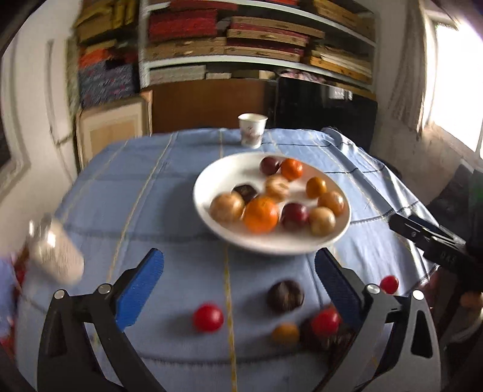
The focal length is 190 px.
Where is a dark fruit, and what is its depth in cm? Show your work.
Pixel: (294, 218)
Edge pixels: (291, 230), (297, 203)
Span in pixels = √((297 − 291)² + (230 − 203)²) = 28 px
Actual span ≈ 3.8 cm
Distance = focal length × actual span ÷ span in pixels = 190 × 3.8 ÷ 28 = 25.8 cm
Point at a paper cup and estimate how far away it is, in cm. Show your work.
Pixel: (252, 124)
Edge pixels: (239, 127), (263, 133)
Span in pixels = √((263 − 239)² + (133 − 127)²) = 25 px
Actual span ≈ 6.5 cm
Distance = focal length × actual span ÷ span in pixels = 190 × 6.5 ÷ 25 = 49.4 cm
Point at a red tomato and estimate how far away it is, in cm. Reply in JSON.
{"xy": [208, 319], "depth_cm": 14.5}
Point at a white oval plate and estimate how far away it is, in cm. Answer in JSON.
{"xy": [232, 170], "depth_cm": 36.2}
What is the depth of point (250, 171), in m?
0.378
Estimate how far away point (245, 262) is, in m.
0.226
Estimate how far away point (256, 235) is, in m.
0.247
